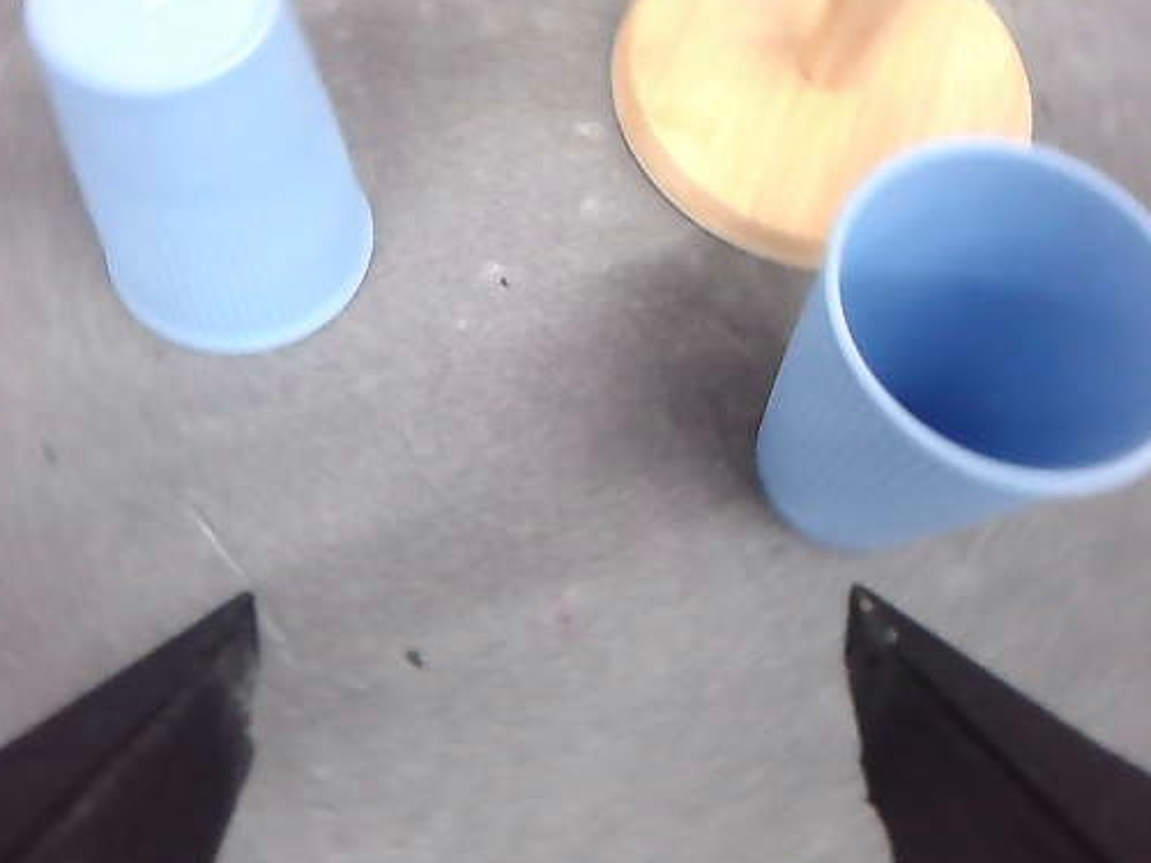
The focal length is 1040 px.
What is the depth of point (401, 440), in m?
0.32
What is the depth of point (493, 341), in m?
0.34
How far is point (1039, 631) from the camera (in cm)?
31.2
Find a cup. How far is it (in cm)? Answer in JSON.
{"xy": [997, 350], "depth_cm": 29.6}
